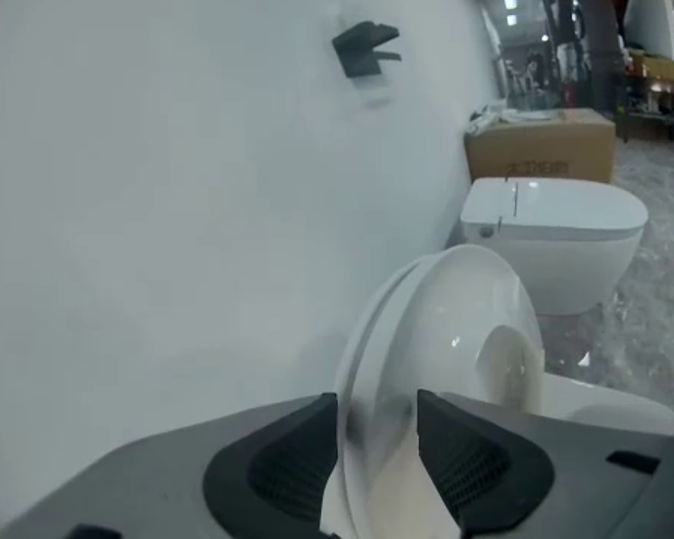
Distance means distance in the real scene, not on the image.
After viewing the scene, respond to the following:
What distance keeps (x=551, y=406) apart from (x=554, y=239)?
1.733 feet

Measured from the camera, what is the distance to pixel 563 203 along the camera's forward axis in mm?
543

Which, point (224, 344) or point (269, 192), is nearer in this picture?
point (224, 344)

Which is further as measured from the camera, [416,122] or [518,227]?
[416,122]

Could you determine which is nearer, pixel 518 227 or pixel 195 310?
pixel 195 310

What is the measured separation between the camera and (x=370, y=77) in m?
0.500

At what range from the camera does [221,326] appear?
319mm

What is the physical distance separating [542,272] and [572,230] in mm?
211

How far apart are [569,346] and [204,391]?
1152 mm

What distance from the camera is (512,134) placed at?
88.0 centimetres

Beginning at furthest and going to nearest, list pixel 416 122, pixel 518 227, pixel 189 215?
pixel 416 122, pixel 518 227, pixel 189 215

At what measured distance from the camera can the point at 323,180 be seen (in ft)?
1.432

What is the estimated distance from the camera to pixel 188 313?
28.7cm

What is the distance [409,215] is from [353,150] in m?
0.285

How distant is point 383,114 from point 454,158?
608 mm

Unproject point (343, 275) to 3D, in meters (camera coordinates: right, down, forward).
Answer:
(0.013, 0.013, 0.492)

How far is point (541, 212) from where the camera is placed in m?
0.562

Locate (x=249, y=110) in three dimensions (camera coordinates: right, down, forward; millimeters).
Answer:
(-144, -251, 320)

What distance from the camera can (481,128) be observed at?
0.970 meters

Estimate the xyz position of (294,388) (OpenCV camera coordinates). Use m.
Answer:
(-0.086, 0.227, 0.409)

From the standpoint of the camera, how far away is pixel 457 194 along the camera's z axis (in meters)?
1.004

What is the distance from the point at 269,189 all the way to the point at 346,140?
22.6cm

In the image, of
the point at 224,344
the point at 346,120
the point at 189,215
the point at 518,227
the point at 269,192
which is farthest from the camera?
the point at 518,227
